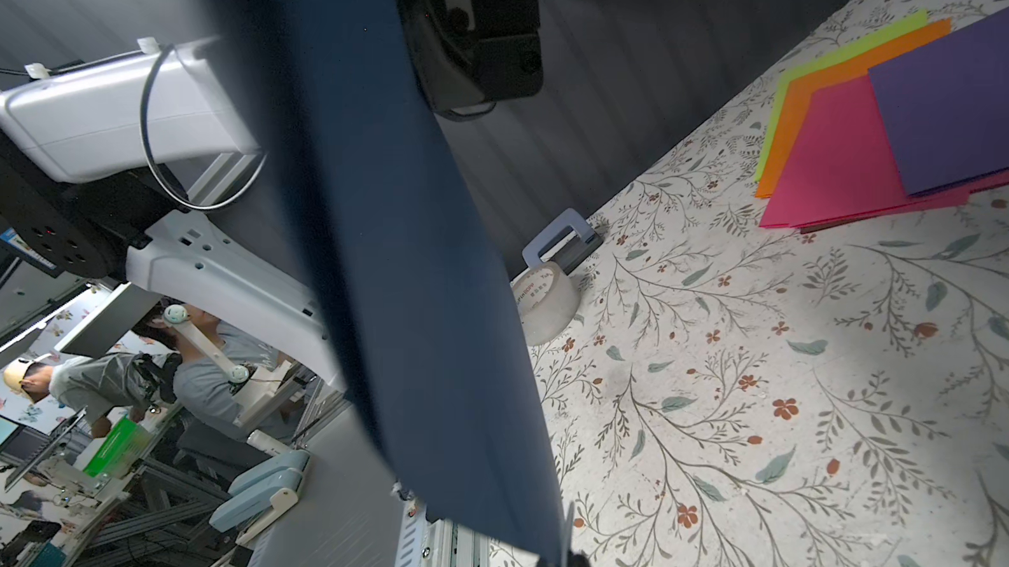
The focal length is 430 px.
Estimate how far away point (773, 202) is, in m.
0.420
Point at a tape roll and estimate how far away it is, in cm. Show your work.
Location: (546, 293)
Edge pixels: (538, 266), (557, 335)
Span in pixels = sqrt((557 - 538)**2 + (335 - 266)**2) = 72 px
True span ~ 9.4 cm
Distance = focal length * true span / span in pixels = 430 * 9.4 / 72 = 56.1 cm
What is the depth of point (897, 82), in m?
0.413
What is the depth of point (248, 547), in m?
0.707
